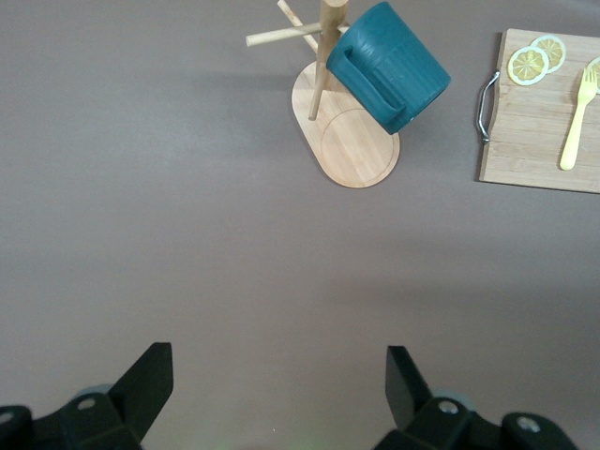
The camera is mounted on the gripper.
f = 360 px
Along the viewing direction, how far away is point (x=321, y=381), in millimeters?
660
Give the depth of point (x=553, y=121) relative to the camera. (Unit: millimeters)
584
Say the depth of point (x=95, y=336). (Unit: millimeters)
651
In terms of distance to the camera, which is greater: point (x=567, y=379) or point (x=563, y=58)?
point (x=567, y=379)
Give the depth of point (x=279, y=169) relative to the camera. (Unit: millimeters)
611
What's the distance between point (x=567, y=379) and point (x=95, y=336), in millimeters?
862
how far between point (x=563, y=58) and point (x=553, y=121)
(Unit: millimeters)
96
